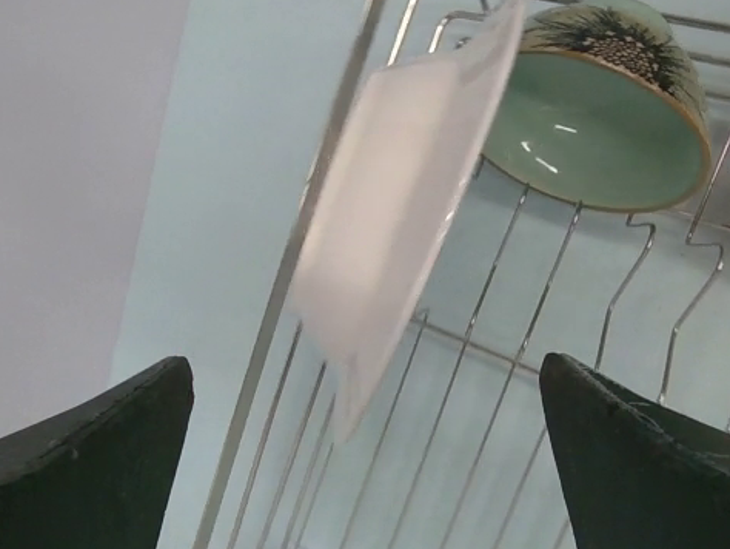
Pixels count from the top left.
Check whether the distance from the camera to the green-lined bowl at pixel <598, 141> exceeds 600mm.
no

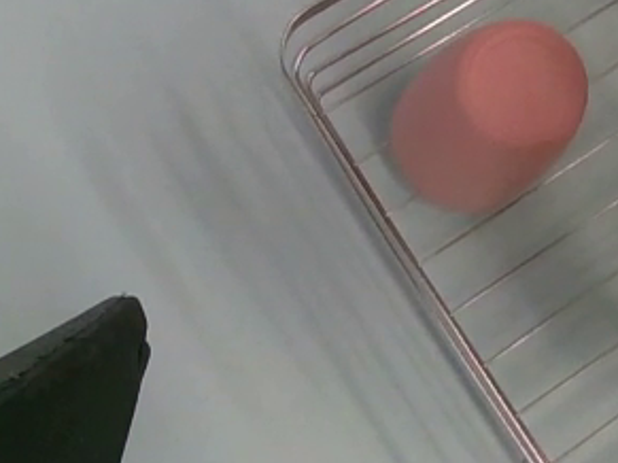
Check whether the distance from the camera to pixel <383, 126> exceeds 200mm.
yes

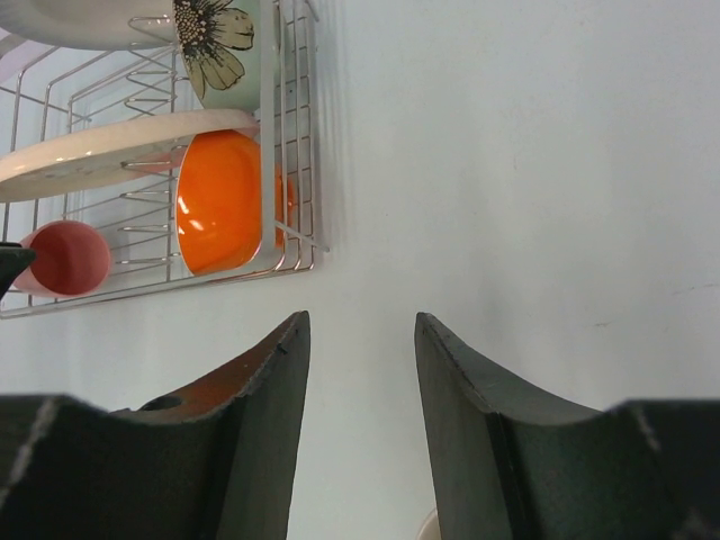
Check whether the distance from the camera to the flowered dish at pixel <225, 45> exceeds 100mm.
yes

